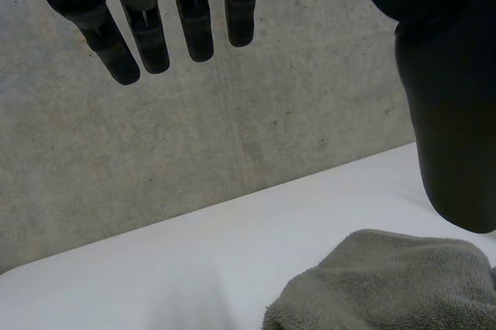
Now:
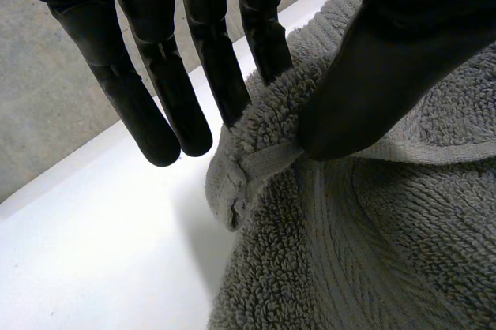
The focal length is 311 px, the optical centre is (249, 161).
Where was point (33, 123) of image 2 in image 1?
[67, 179]
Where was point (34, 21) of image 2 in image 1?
[98, 101]
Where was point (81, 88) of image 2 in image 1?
[117, 159]
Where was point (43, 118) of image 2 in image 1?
[76, 177]
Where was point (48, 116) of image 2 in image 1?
[81, 176]
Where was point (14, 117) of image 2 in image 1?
[53, 170]
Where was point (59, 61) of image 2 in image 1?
[106, 134]
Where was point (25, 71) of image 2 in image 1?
[76, 137]
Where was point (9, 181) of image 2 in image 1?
[28, 222]
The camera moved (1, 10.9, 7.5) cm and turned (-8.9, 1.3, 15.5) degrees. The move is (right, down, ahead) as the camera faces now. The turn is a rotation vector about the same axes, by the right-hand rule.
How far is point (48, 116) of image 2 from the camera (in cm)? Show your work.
In image 1: (81, 176)
Lens distortion: small
With the camera's turn undone = (81, 176) rotated by (8.9, -1.3, -15.5) degrees = (77, 174)
Parallax in y = 174 - 116 = 58 px
Pixels from centre = 174 - 161 = 13 px
Depth = (focal length × move down - pixels from centre × move ahead) / parallax = (311 × 10.9 - 13 × 7.5) / 58 = (3389.9 - 97.5) / 58 = 3292.4 / 58 = 56.8 cm
